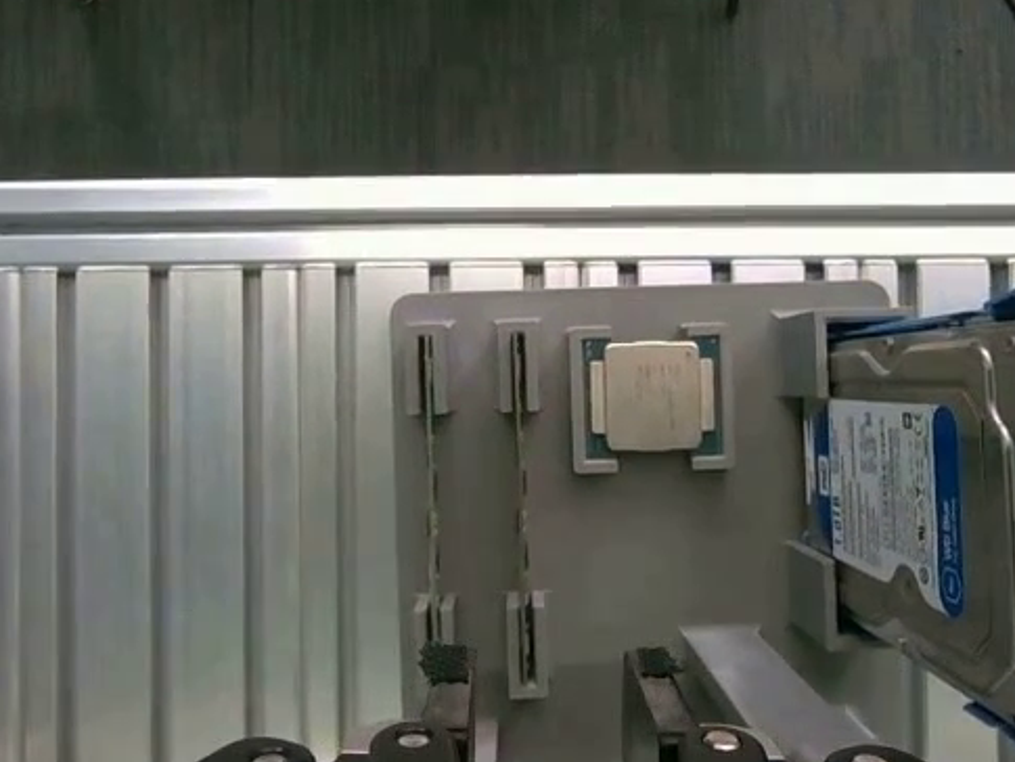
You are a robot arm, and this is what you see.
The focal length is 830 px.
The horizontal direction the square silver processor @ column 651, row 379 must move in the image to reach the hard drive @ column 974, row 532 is right.
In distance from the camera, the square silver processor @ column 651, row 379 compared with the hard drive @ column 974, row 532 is farther.
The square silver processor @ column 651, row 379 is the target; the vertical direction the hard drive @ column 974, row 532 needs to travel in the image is up.
